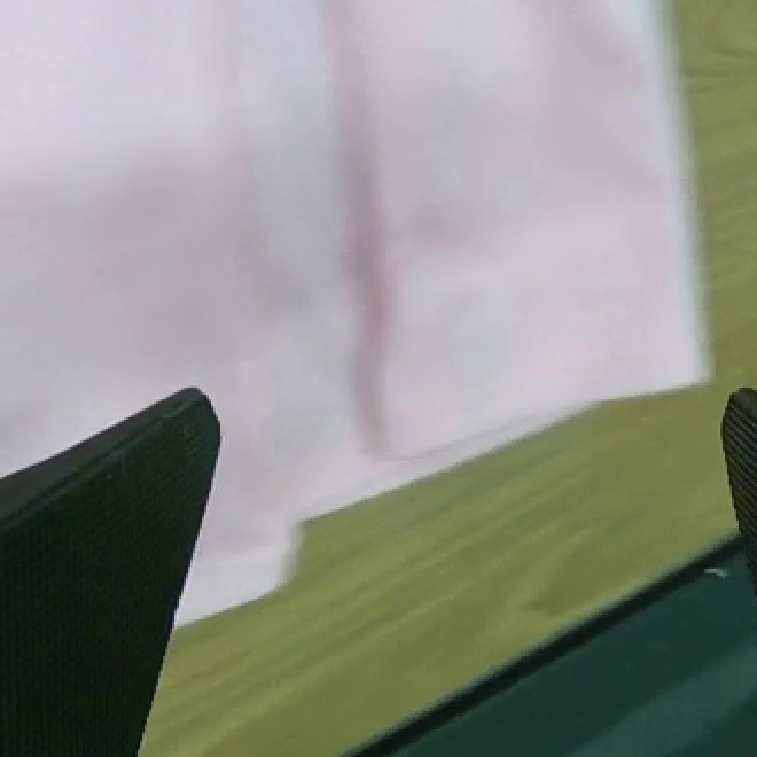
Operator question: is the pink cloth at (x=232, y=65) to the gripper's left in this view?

Yes.

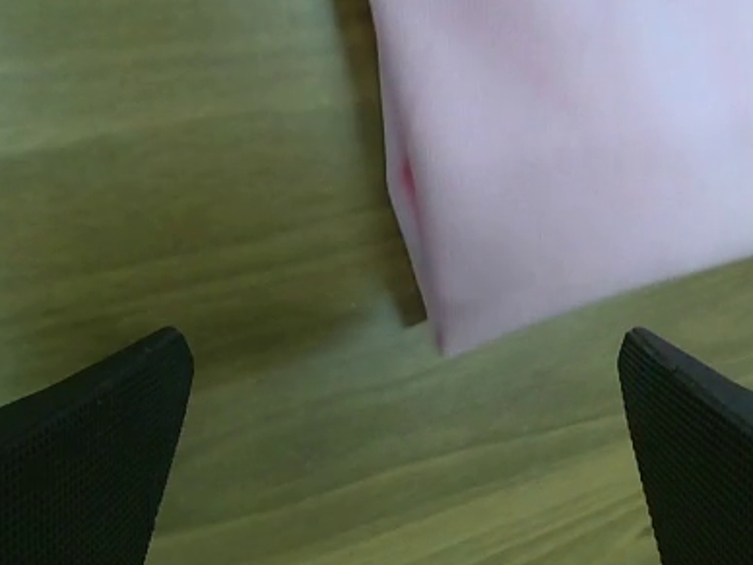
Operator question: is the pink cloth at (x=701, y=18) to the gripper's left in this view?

No.

